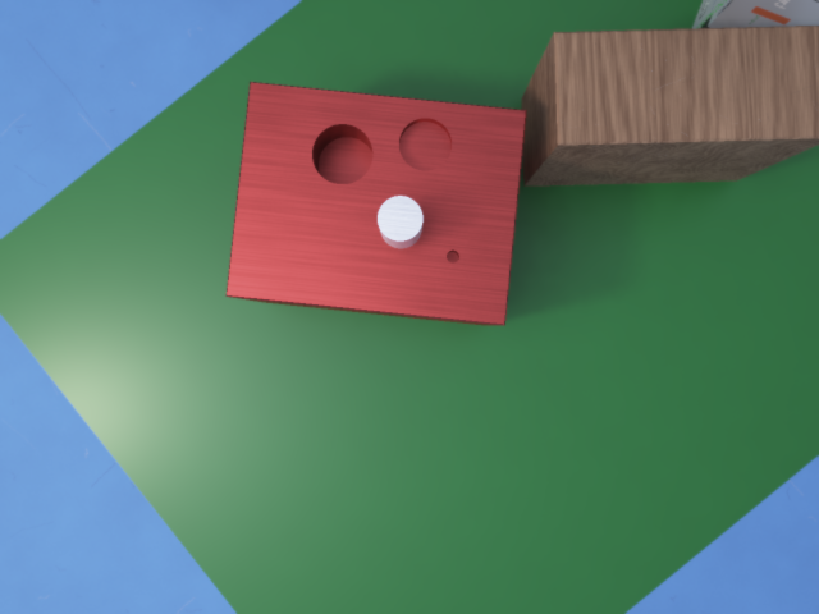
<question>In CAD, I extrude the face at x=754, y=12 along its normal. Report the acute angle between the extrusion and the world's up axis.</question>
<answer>About 90°</answer>
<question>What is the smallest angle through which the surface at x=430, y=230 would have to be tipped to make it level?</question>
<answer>About 0°</answer>
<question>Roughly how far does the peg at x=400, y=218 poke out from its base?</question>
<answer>About 2 centimetres</answer>
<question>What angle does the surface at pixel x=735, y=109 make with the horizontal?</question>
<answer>About 0°</answer>
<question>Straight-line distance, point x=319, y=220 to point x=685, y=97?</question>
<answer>About 13 centimetres</answer>
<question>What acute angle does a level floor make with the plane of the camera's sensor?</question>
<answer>About 1°</answer>
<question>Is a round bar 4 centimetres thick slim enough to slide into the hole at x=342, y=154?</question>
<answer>Nope</answer>
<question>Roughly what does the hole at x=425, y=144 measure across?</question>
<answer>About 2 centimetres</answer>
